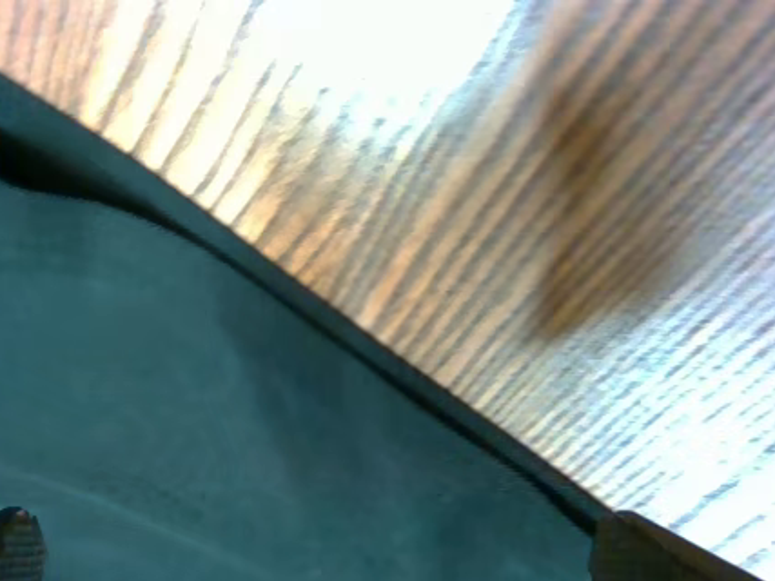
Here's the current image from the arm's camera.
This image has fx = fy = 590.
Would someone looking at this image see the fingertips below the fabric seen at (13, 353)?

Yes.

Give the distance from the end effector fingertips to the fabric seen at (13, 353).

Close to 128 mm.

